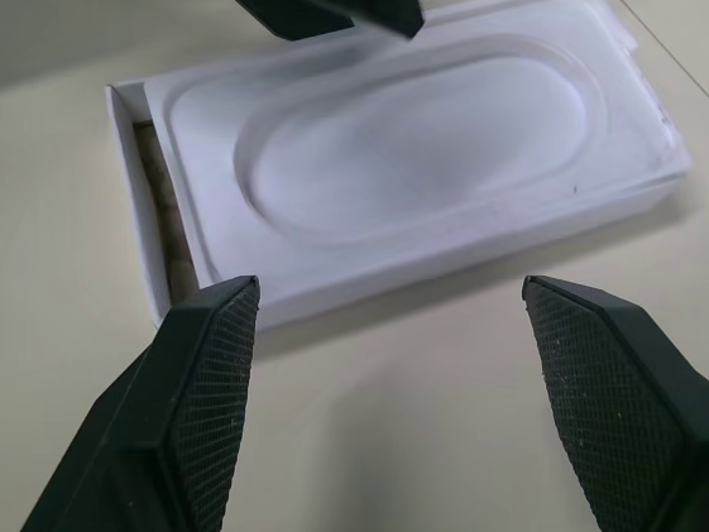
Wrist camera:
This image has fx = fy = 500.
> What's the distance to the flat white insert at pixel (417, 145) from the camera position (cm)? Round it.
17 centimeters
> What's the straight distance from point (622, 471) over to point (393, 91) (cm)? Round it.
14 centimeters
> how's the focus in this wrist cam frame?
a bit soft and hazy
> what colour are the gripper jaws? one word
Black
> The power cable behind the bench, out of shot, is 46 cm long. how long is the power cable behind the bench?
The power cable is 46 cm long.
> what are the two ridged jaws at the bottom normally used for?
gripping objects
